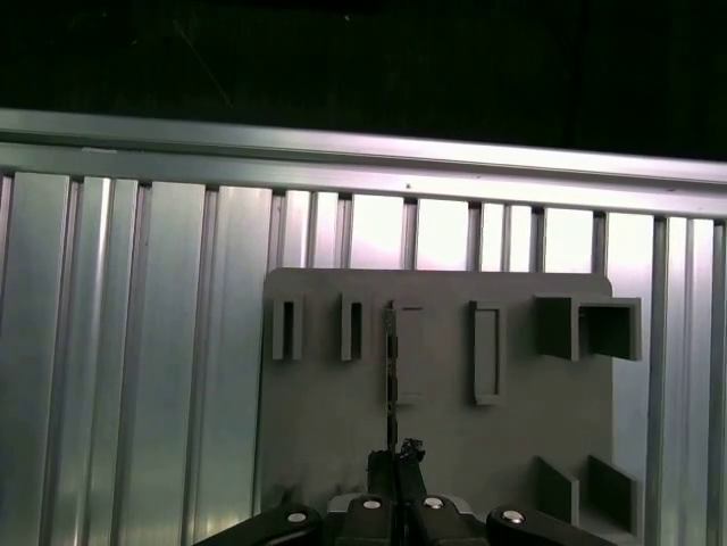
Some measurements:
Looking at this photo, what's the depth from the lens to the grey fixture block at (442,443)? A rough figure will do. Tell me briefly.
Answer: Maybe 26cm.
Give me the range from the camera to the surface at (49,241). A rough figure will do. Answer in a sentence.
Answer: It's roughly 26cm from the lens.
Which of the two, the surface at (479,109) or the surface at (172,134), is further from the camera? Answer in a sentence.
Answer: It's the surface at (479,109).
